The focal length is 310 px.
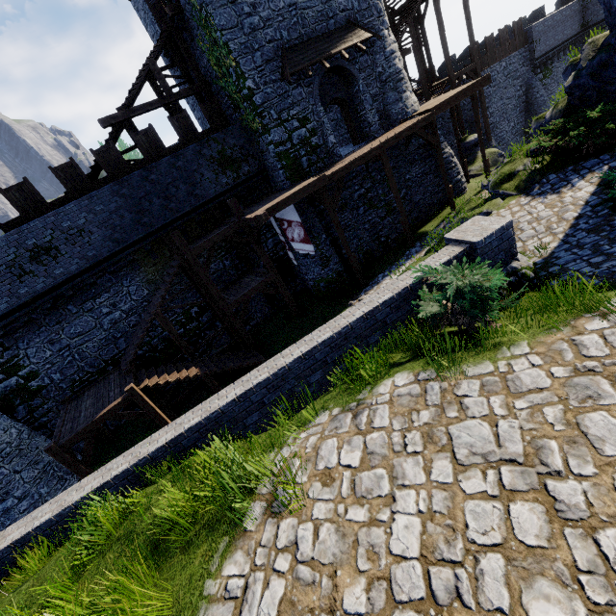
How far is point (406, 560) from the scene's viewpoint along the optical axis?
2645mm

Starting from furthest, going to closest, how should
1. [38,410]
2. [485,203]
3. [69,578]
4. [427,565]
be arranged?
[38,410] → [485,203] → [69,578] → [427,565]

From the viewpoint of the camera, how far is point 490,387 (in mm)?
3621

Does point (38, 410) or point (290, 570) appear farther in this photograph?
point (38, 410)

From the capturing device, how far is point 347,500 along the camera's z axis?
3.29 metres

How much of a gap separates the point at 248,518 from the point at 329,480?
1.07 meters

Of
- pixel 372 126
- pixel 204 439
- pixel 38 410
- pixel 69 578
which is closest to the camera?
pixel 69 578

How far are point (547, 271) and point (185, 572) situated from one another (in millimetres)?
8712

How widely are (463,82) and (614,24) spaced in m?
16.0

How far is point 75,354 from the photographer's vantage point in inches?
591

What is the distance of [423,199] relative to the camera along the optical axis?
19984 millimetres

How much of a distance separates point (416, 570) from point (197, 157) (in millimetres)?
17990

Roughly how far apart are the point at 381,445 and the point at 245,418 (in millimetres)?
3286

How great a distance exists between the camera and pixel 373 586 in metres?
2.60

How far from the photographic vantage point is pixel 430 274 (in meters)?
4.96

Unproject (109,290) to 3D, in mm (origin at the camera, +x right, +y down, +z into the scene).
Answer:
(-9871, -884, 15297)

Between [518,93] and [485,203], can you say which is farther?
[518,93]

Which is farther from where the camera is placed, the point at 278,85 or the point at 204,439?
the point at 278,85

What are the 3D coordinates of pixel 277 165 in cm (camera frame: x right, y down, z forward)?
(-163, -769, 1656)

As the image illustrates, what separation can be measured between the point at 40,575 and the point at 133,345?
10714mm

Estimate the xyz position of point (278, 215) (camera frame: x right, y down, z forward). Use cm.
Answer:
(-133, -422, 1400)

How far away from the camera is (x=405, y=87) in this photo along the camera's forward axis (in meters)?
18.5

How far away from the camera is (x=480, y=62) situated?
1006 inches
